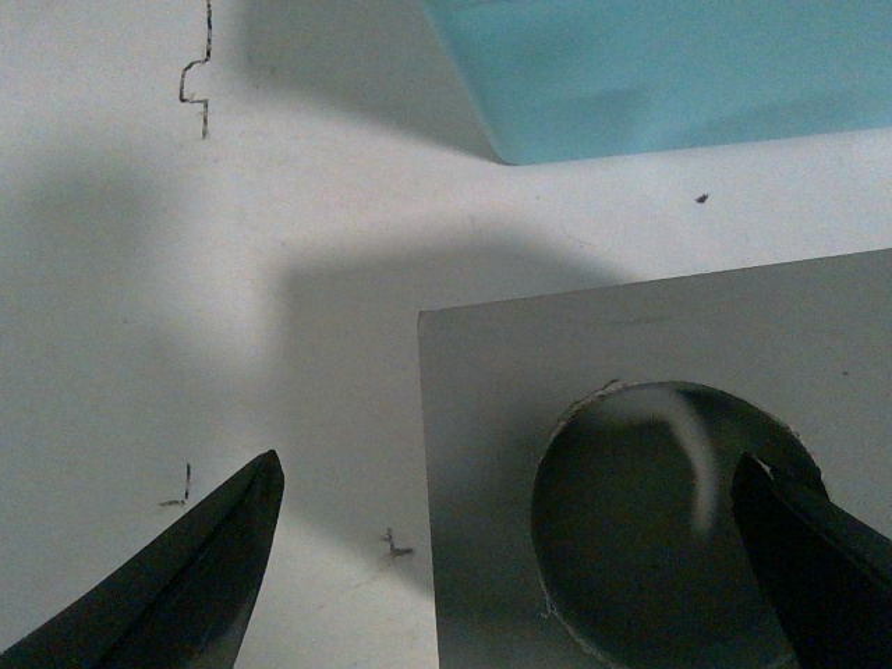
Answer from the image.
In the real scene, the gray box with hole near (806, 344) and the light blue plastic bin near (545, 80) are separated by 0.090 meters, point to point.
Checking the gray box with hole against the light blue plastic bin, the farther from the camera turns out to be the light blue plastic bin.
